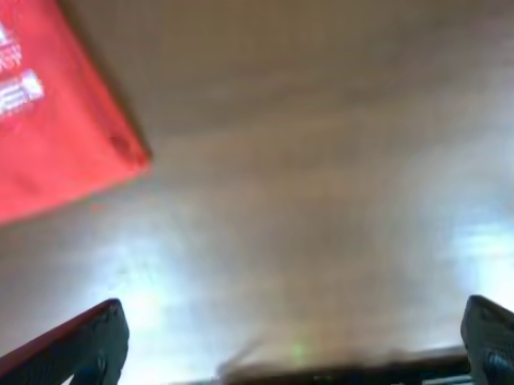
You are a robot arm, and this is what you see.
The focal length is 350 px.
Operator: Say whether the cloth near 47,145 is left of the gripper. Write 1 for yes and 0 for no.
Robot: 1
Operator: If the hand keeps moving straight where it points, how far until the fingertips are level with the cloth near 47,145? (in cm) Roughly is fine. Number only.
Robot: 18
